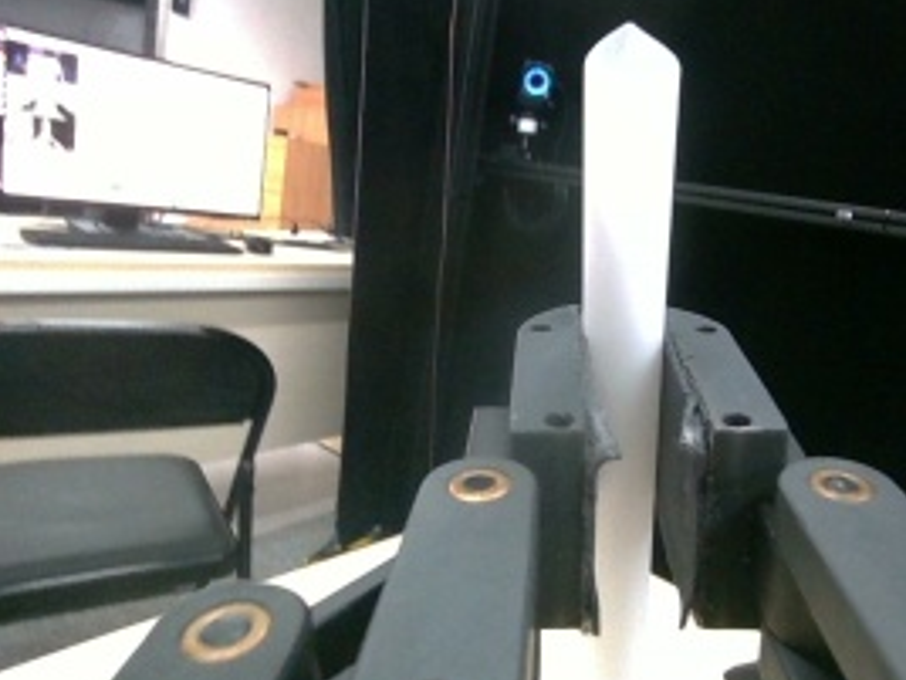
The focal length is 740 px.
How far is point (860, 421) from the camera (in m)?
1.302
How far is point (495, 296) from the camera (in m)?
1.812
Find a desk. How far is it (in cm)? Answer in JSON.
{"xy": [86, 265], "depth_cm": 144.3}
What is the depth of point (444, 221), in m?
1.720
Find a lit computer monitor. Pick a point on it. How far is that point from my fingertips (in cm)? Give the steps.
Where the fingertips would meet: at (610, 374), depth ≈ 11.4 cm
Lit computer monitor: at (130, 130), depth ≈ 170.7 cm
Forward = object depth - fingertip depth = 170.7 - 11.4 = 159.3 cm
Right of the fingertips ≈ -98.8 cm
Down from the fingertips ≈ -46.4 cm
Distance = sqrt(forward^2 + right^2 + down^2) = sqrt(159.3^2 + (-98.8)^2 + (-46.4)^2) = 193.1 cm
